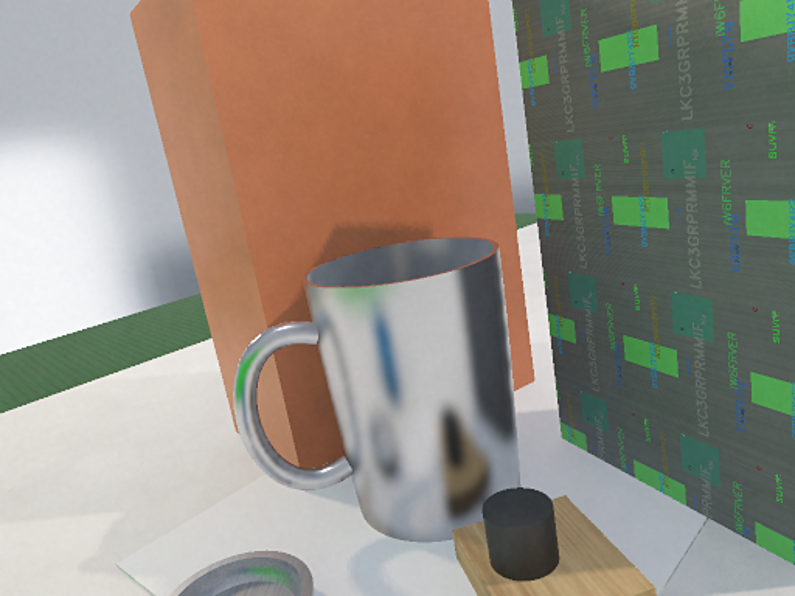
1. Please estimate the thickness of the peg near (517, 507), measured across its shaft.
2.5 cm
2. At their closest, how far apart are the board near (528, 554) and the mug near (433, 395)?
1.1 cm
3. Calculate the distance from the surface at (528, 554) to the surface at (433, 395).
6.7 cm
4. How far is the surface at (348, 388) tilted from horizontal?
88 degrees
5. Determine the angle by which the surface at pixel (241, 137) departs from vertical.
0 degrees
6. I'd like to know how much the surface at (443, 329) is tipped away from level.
89 degrees
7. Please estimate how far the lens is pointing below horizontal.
15 degrees
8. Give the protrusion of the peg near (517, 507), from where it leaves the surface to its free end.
2.1 cm
